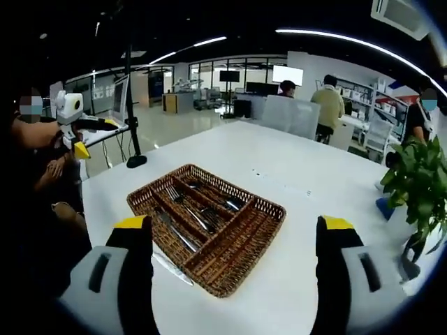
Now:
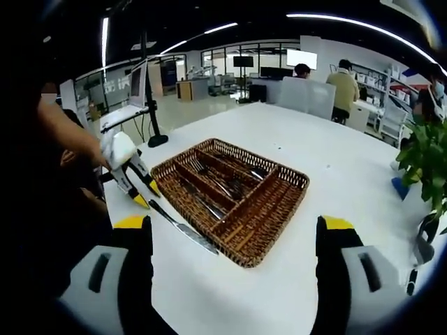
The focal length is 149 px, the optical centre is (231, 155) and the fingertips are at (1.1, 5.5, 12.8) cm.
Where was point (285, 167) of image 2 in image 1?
[261, 198]
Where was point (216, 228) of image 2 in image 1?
[190, 261]
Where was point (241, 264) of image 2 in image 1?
[215, 294]
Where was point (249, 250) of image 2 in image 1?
[223, 282]
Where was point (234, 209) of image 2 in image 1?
[208, 242]
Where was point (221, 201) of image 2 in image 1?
[195, 233]
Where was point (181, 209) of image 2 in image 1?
[156, 238]
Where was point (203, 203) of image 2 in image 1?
[178, 234]
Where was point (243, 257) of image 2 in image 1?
[215, 289]
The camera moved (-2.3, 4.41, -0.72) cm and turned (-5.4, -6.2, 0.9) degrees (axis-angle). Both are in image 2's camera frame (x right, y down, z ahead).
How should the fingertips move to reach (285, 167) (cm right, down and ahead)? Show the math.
Same point in image 1: (261, 198)
Lens distortion: too large to triangulate
Depth by eye ~ 36.3 cm
Right of the camera ~ 13.9 cm
Down from the camera ~ 3.0 cm
From the fingertips = (right, down, depth) - fingertips = (13.9, 3.0, 36.3) - (1.1, 5.5, 12.8) = (12.8, -2.5, 23.5) cm
Between the fingers? no
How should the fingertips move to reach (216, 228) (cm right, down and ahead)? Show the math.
Same point in image 1: (190, 261)
Lens distortion: too large to triangulate
Depth by eye ~ 24.0 cm
Right of the camera ~ -2.5 cm
Down from the camera ~ 13.0 cm
From the fingertips = (right, down, depth) - fingertips = (-2.5, 13.0, 24.0) - (1.1, 5.5, 12.8) = (-3.6, 7.5, 11.2) cm
Between the fingers? no
